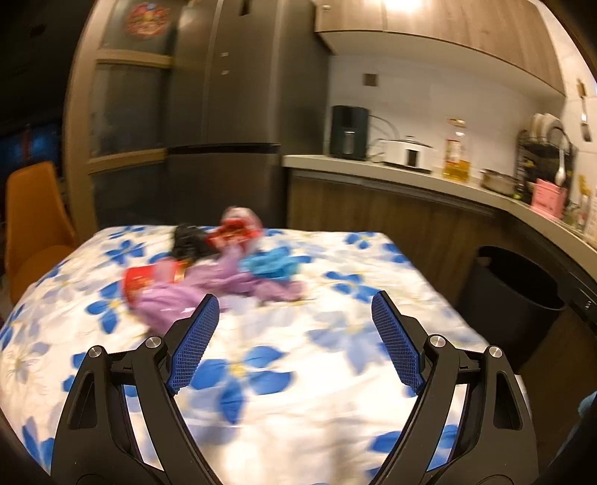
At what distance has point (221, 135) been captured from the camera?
0.890 meters

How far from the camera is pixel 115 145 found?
83.7 centimetres

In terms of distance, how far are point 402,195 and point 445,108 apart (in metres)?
0.803

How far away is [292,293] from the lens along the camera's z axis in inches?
11.39

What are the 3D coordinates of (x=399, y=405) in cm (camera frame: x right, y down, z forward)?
(9.6, 15.7, 15.3)

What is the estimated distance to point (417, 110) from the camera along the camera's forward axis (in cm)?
107.2

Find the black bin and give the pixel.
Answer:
(515, 295)

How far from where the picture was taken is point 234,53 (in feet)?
2.366

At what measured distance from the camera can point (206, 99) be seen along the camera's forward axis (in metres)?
0.858

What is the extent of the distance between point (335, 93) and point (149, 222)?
4.669 feet

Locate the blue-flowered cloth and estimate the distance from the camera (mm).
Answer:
[299,373], 188 mm

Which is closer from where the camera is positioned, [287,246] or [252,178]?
[287,246]

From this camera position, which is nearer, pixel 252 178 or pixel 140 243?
pixel 140 243

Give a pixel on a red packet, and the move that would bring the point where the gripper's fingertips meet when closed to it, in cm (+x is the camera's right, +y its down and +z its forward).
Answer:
(140, 284), offset (-17.6, 1.8, 8.0)

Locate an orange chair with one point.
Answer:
(34,224)

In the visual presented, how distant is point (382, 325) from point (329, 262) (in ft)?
1.049

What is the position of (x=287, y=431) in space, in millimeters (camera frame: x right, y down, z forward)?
(-7, 156, 134)

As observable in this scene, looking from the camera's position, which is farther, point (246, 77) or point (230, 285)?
point (246, 77)

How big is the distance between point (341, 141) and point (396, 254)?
82.4cm

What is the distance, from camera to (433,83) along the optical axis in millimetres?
957

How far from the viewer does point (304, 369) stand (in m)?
0.193

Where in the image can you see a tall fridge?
[224, 112]

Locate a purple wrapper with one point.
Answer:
(209, 287)
